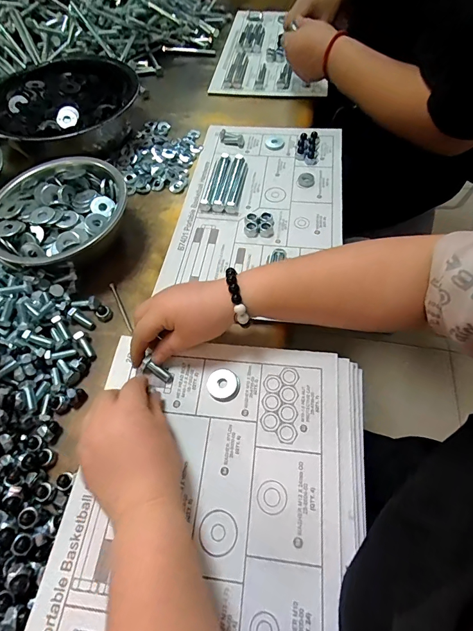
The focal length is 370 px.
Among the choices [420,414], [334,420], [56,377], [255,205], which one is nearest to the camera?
[334,420]

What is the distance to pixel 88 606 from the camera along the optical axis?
278mm

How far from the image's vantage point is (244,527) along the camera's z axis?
0.30m

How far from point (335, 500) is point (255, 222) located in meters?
0.34

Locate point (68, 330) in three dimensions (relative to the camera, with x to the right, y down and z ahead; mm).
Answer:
(-196, 17, 426)

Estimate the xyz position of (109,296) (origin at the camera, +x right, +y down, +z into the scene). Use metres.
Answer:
(-0.157, -0.023, 0.452)

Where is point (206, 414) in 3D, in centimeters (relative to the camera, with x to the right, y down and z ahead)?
(-2.8, 9.2, 34.6)

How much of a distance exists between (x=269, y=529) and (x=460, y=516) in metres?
0.14

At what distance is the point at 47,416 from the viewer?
0.37 metres

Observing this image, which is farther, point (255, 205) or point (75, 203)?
point (255, 205)

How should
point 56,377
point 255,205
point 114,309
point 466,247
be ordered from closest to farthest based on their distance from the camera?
point 466,247 < point 56,377 < point 114,309 < point 255,205

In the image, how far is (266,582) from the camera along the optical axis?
282 mm

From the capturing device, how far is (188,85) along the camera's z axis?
716 mm

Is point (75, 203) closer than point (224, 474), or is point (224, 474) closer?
point (224, 474)

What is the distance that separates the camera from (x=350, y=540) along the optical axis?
0.955 feet

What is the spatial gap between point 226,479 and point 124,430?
0.10 metres

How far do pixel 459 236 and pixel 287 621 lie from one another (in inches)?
12.35

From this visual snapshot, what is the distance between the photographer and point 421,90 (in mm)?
503

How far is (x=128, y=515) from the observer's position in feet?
0.80

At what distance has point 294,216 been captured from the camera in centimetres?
50.5

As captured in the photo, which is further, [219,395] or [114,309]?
[114,309]

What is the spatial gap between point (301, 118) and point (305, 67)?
85 millimetres

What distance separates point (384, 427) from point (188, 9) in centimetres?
119.3
